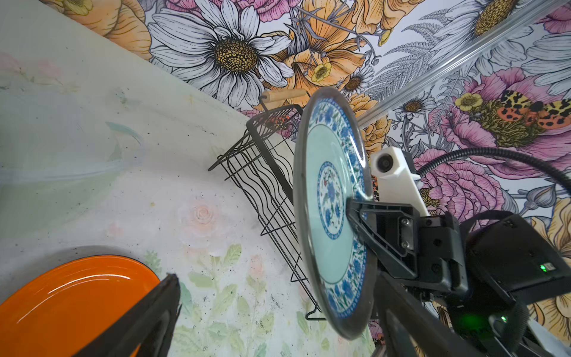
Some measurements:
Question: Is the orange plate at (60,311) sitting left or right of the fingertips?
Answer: left

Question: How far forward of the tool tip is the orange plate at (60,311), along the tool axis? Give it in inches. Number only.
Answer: 2.4

